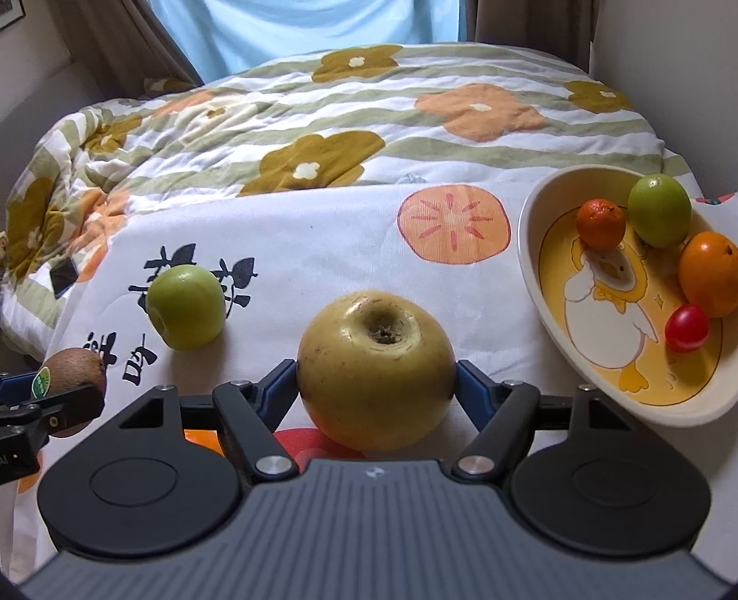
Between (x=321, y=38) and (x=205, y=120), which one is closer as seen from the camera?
(x=205, y=120)

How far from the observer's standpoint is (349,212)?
0.835 feet

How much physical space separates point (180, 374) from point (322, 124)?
63.4 centimetres

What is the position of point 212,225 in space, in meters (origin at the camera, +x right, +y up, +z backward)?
(-0.137, 0.050, -0.269)

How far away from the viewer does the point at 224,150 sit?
71.0cm

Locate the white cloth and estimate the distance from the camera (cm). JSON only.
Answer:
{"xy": [323, 240], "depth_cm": 24.0}

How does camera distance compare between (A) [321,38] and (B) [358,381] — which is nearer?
(B) [358,381]

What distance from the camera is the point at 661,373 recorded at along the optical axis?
0.144 meters

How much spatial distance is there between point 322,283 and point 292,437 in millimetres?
98

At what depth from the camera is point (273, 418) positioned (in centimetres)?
10.0

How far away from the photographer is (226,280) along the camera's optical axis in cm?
23.0

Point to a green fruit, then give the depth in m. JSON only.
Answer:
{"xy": [186, 307], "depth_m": 0.176}

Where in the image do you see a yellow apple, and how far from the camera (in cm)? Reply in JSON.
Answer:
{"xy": [376, 363], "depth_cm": 10.7}

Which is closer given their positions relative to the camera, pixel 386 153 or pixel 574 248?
pixel 574 248

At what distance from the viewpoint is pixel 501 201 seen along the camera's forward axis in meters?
0.244

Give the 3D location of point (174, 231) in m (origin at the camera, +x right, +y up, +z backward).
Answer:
(-0.181, 0.047, -0.273)

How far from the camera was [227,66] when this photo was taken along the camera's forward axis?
1201mm

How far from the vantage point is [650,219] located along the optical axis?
0.581 ft

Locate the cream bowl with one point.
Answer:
(544, 286)

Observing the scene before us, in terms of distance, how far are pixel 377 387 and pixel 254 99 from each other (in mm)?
970

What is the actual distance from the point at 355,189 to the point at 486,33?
120.6cm
